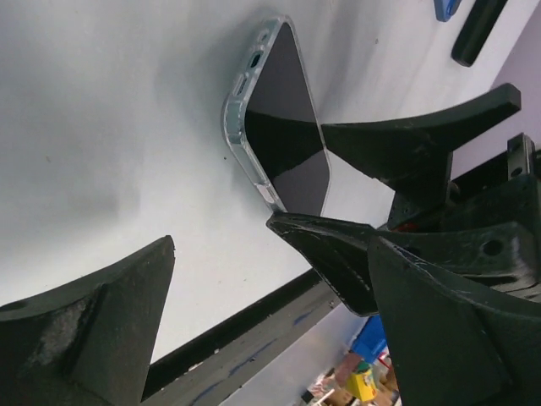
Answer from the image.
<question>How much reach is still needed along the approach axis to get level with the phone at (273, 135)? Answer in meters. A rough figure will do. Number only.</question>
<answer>0.05</answer>
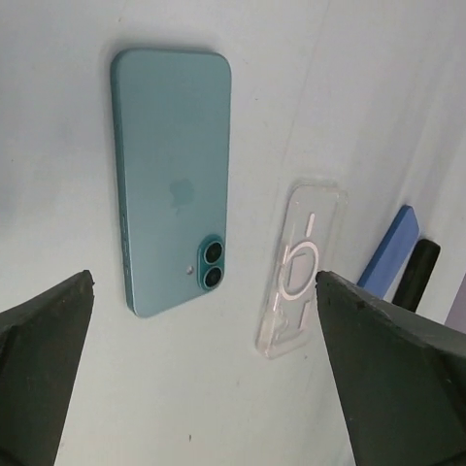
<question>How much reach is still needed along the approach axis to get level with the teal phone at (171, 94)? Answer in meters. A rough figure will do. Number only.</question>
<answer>0.09</answer>
